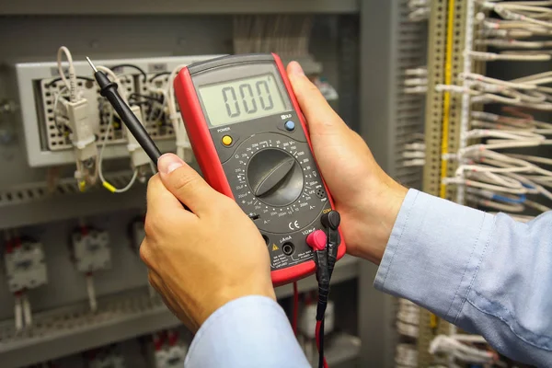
Q1. Am I right that the shirt cuff @ (434, 253) is wider than 6 inches?
A1. No

Q2. Set the gripper width for the digital multimeter: how wide is it in inches?
A2. 3.6

Q3. how long is the digital multimeter
Use inches.
A3. 7.6

Q4. Give me the width of the black test lead @ (125, 113), please. Use inches.
A4. 0.4

